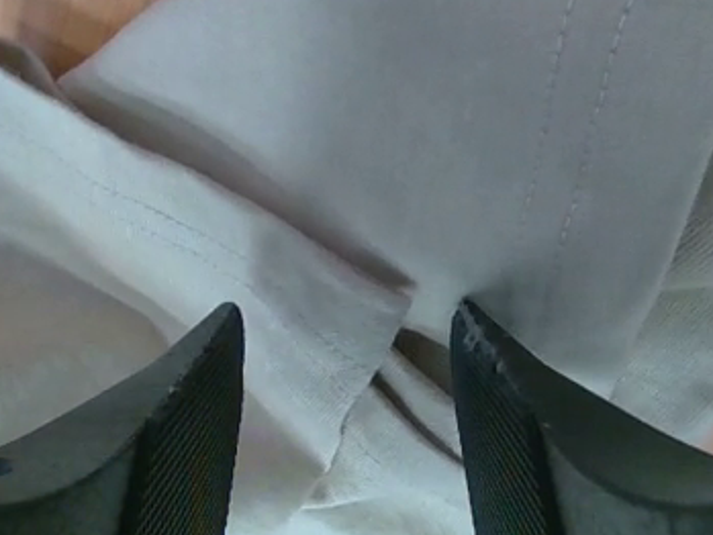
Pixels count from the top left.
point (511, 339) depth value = 5.1 inches
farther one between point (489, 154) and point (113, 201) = point (113, 201)
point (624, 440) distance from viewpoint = 3.5 inches
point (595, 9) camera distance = 4.0 inches
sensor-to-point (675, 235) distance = 4.4 inches
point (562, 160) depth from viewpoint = 4.5 inches
